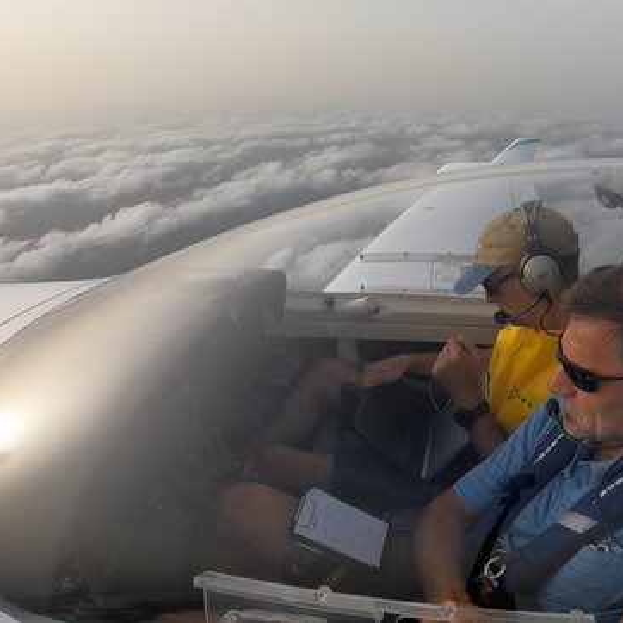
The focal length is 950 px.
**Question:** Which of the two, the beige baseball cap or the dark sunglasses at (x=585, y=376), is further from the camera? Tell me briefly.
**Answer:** the beige baseball cap

